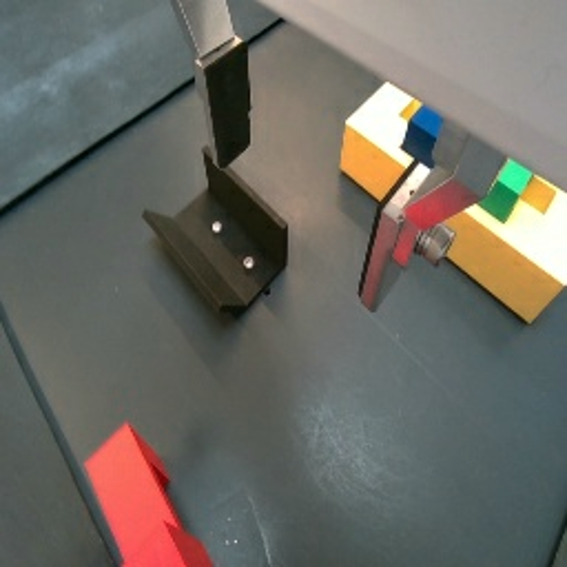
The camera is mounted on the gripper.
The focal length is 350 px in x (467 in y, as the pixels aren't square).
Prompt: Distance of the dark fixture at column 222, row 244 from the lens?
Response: 14.5 inches

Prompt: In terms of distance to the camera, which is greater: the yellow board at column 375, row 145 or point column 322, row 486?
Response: the yellow board at column 375, row 145

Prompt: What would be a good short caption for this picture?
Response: Robot gripper over a dark work surface

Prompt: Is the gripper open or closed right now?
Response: Open

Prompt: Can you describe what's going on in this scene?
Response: A gripper with two separated fingers hangs over a dark, scuffed surface. Beneath it is a black angled holder with two screws, and to the right is a yellow block with blue and green pieces set in it. A red blocky object sits at the lower left.

